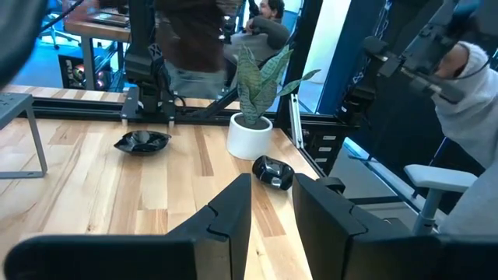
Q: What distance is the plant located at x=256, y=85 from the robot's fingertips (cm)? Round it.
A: It's 41 centimeters.
